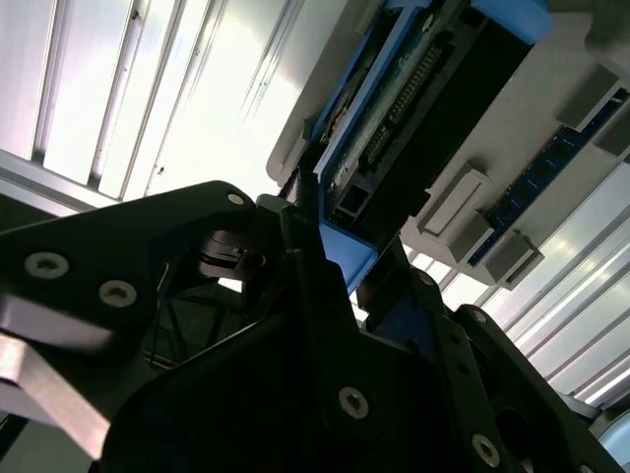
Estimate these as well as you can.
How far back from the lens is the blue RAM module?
24.0 cm
